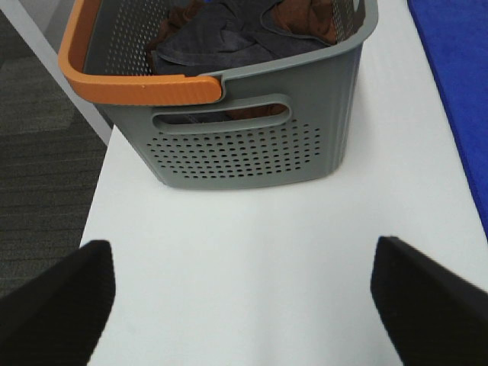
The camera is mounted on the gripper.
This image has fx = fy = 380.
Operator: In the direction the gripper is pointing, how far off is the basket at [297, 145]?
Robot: 24.7 cm more.
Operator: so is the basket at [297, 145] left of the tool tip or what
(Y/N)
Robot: N
